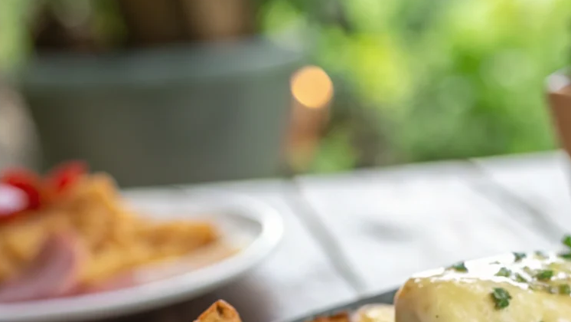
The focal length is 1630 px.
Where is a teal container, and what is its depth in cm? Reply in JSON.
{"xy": [164, 110], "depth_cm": 160.5}
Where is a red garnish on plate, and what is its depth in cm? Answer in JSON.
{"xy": [24, 191], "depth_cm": 82.4}
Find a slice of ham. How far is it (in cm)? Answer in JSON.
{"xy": [43, 274], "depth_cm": 77.1}
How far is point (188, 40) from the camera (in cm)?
166.8
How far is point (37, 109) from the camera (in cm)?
161.7
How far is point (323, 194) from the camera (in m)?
0.992
